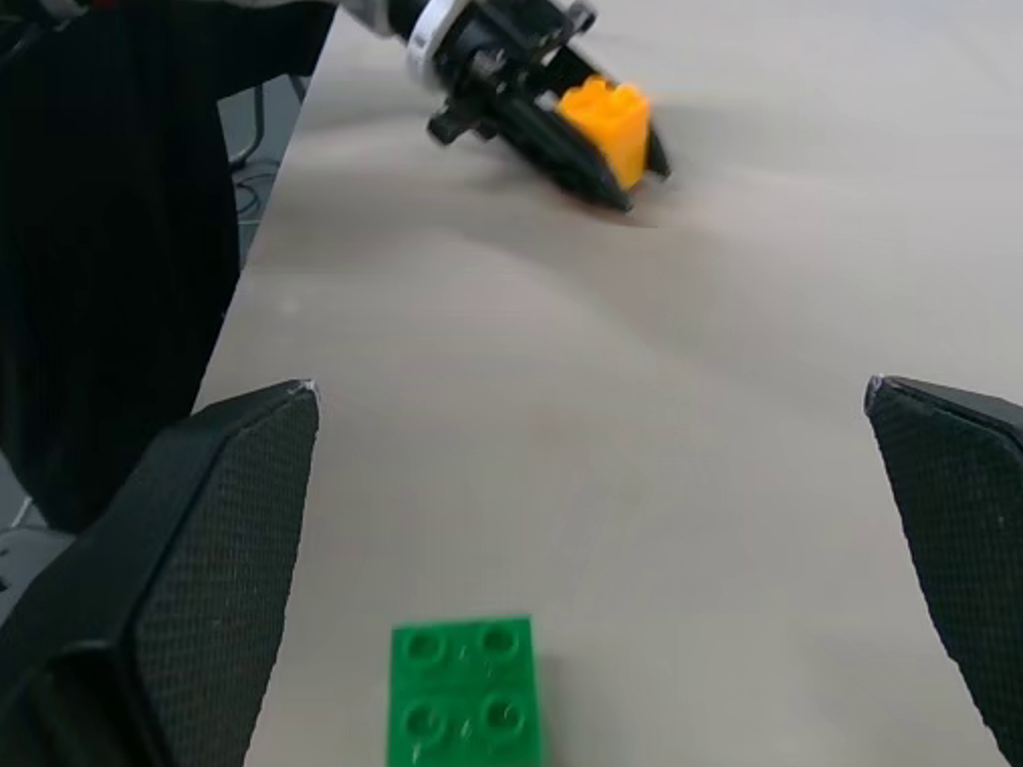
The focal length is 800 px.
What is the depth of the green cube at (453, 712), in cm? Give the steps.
Real span ≈ 3.0 cm
Edges: (390, 712), (539, 712)
Span in pixels = 539 − 390 = 149 px
Depth = focal length × real span ÷ span in pixels = 800 × 3.0 ÷ 149 = 16.1 cm
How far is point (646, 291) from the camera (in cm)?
30.0
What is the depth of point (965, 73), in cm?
43.2
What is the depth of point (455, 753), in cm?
15.1
